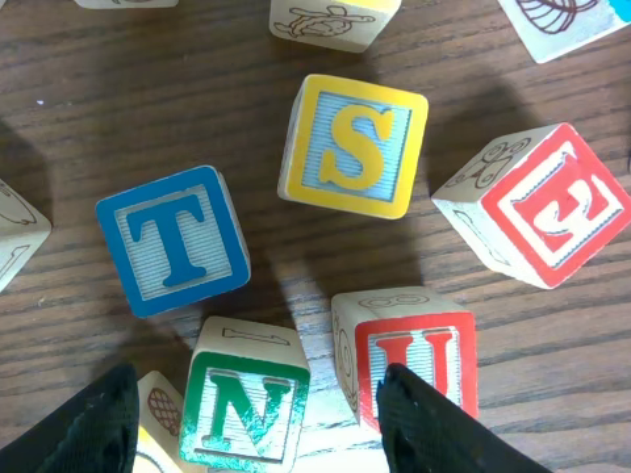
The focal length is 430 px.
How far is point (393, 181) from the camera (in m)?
0.101
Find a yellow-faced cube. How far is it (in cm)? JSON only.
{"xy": [359, 120], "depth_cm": 10.0}
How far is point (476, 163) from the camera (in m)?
0.123
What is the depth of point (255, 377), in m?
0.105
